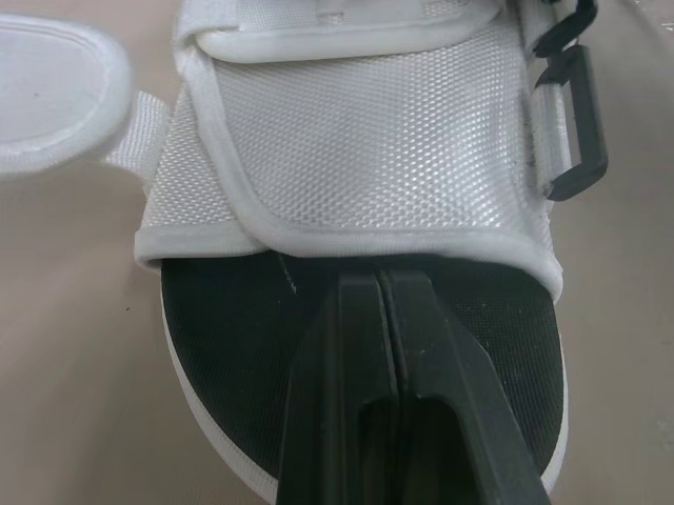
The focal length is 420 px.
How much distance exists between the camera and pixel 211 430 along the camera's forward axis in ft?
0.31

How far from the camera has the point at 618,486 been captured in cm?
10.0

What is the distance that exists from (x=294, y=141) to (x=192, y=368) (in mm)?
60

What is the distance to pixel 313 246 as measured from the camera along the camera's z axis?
9.1cm

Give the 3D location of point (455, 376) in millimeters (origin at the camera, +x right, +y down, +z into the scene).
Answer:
(16, 17, 58)

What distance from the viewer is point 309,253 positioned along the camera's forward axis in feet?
0.31

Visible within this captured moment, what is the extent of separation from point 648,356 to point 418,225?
3.46 inches

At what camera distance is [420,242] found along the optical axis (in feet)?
0.30

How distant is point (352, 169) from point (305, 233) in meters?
0.02

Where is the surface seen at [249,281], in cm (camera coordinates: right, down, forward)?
(-2.2, 0.7, 10.4)

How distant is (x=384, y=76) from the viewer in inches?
4.18

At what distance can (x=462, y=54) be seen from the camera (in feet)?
0.36

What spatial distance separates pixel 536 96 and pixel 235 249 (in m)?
0.09

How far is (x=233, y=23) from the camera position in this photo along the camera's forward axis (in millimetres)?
113

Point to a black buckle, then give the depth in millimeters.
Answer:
[574, 126], 102 millimeters
